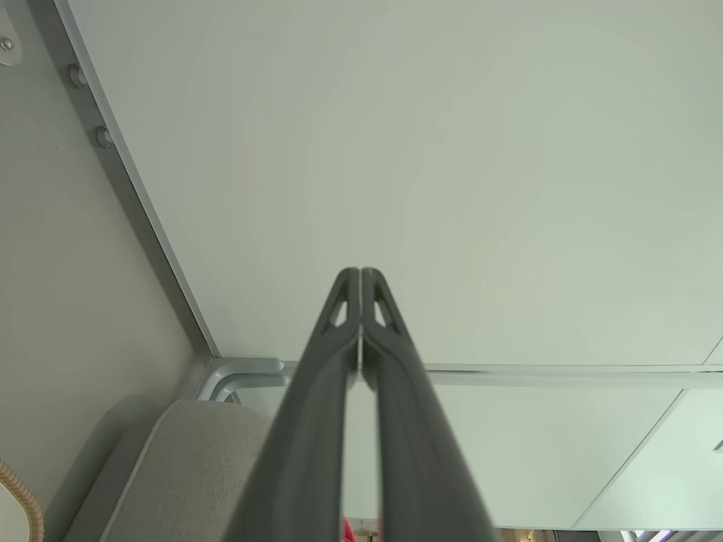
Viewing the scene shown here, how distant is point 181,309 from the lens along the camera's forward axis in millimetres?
868

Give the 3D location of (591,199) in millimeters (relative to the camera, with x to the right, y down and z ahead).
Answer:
(350, -110, 559)

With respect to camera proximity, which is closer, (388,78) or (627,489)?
(388,78)

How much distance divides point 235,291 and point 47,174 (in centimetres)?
36.6

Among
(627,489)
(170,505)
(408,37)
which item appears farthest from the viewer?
(627,489)

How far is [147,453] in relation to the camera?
23.37 inches

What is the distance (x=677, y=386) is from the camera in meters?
0.767

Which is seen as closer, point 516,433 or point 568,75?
point 568,75

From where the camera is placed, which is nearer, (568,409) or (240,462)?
(240,462)

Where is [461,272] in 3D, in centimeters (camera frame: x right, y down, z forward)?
(18.1, 0.3, 67.3)

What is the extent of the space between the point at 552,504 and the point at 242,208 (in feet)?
4.129

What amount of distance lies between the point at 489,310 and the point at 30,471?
77.7 centimetres

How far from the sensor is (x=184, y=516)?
51.5cm

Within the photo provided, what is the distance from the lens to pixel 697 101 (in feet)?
1.515

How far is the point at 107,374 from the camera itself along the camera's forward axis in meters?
0.630

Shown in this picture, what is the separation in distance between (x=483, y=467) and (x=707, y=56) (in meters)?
1.013

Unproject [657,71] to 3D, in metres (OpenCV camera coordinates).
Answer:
(0.371, -0.250, 0.446)

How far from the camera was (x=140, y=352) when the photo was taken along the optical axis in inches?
28.32

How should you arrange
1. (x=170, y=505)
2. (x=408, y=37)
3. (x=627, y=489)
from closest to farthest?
(x=408, y=37)
(x=170, y=505)
(x=627, y=489)

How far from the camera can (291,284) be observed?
0.726 meters

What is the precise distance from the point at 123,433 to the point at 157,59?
0.652 m

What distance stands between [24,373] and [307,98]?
0.551m

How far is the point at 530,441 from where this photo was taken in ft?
3.092
